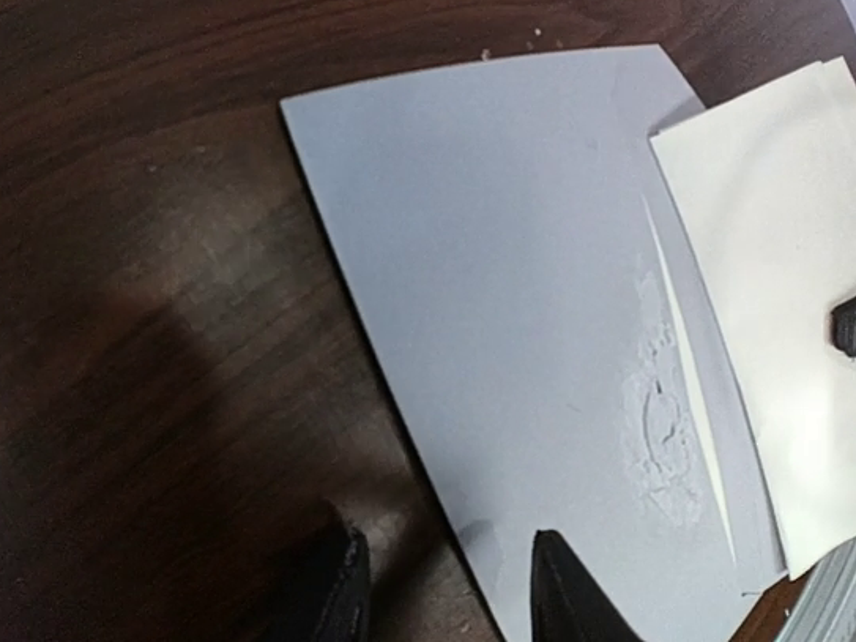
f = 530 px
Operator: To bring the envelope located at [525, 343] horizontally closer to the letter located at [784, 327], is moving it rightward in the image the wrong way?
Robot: No.
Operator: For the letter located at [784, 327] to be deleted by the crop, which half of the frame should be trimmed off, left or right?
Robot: Right.
